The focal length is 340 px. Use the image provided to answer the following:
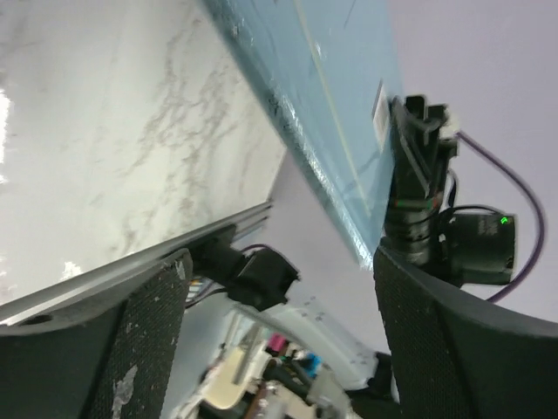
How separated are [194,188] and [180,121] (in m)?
0.11

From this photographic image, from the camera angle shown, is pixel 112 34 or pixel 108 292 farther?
pixel 112 34

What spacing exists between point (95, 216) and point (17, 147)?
0.10m

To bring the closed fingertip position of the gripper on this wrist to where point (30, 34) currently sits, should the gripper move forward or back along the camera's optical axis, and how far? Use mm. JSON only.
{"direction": "forward", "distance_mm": 45}

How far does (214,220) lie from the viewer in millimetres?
558

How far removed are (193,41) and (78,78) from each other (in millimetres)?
127

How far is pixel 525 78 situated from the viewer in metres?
0.64

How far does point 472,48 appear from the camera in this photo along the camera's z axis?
65.1 centimetres

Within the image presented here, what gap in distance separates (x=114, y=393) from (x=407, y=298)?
84 millimetres

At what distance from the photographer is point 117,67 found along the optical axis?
257mm

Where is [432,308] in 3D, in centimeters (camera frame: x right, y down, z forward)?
(3.8, 2.5, 8.6)

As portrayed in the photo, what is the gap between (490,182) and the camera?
0.68 metres

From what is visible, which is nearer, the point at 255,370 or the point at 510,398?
the point at 510,398

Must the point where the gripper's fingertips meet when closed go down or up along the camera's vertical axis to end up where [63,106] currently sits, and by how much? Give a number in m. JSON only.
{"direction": "up", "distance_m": 0.090}

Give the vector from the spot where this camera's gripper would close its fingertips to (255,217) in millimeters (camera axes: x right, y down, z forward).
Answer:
(-61, -3, 607)

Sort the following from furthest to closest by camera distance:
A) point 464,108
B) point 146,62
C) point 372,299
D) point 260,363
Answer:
point 260,363
point 372,299
point 464,108
point 146,62

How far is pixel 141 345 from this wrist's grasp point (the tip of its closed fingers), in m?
0.07

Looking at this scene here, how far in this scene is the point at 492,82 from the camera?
652 mm

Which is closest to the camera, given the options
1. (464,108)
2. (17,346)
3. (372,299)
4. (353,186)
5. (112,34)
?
(17,346)

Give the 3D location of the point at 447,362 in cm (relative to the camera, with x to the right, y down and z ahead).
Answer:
(3.8, 3.5, 7.9)

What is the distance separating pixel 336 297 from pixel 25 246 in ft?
2.26

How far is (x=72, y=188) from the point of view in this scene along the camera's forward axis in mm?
267

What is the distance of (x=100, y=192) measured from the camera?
0.976 feet

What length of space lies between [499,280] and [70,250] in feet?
1.29

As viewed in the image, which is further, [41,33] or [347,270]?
[347,270]

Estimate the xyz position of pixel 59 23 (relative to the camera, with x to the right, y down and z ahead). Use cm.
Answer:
(-13.7, -11.4, 20.5)

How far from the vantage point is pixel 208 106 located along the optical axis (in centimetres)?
39.7
